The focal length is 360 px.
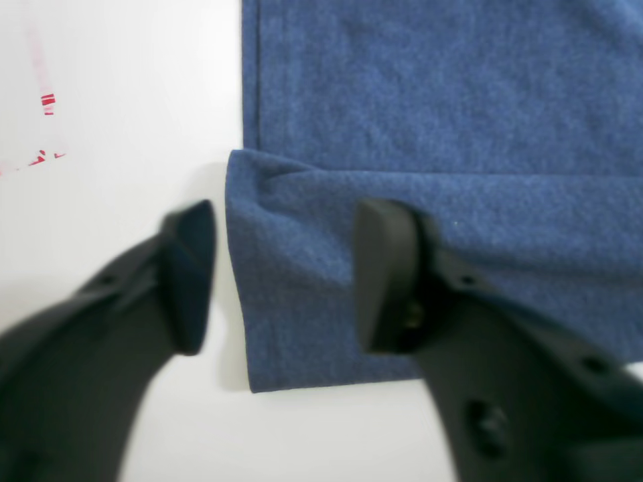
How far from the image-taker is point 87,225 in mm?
222

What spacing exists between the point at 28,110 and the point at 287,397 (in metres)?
0.25

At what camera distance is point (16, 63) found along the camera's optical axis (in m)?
0.23

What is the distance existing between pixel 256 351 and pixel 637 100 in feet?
0.82

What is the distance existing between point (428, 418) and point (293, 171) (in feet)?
0.52

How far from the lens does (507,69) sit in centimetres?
20.9

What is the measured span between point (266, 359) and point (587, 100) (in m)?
0.23

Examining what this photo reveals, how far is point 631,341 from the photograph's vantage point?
7.82 inches

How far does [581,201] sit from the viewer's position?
203 millimetres

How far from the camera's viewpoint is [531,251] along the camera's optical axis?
0.20 meters

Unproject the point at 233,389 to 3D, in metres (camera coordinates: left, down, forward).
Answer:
(0.052, 0.087, 0.209)

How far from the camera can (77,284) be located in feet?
0.72

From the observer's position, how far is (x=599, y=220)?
0.20 m

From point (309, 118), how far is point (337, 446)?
7.45 inches

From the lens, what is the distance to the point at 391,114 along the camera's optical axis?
212mm

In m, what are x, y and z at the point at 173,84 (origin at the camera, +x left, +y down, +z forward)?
(0.094, -0.099, 0.224)

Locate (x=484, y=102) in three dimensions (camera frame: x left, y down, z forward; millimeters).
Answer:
(-90, -77, 210)

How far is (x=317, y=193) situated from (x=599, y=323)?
16.5cm
